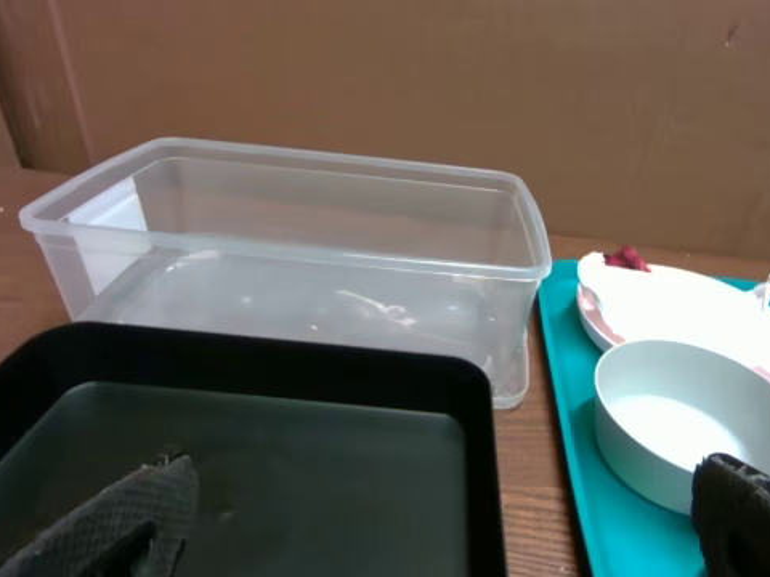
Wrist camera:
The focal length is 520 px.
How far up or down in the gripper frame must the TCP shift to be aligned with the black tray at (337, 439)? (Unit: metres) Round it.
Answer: 0.15 down
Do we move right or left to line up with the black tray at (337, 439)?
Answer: left
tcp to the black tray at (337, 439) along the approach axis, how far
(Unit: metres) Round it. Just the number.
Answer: 0.17
